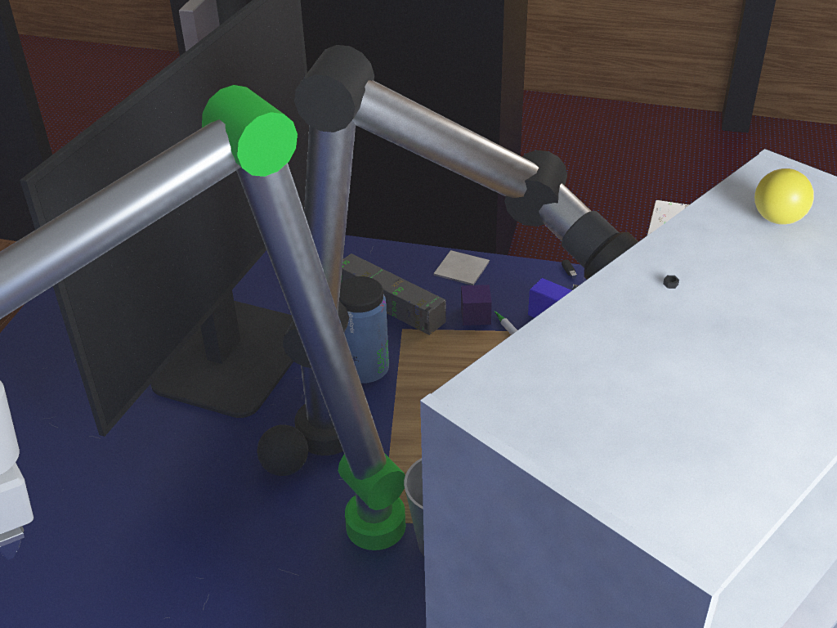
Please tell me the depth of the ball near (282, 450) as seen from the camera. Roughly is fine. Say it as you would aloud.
one hundred twenty-nine centimetres
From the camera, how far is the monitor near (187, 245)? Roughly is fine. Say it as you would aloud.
one hundred thirty-one centimetres
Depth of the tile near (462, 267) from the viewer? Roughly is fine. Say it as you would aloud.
one hundred sixty-seven centimetres
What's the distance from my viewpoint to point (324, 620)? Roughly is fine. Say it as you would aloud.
one hundred seventeen centimetres
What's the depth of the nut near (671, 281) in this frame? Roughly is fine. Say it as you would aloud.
seventy-four centimetres
